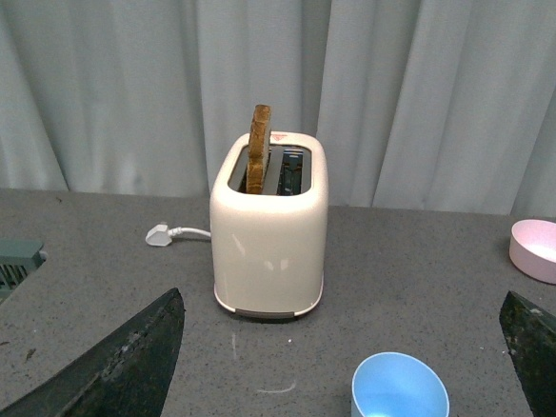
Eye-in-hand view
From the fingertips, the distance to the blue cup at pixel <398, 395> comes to twelve inches.
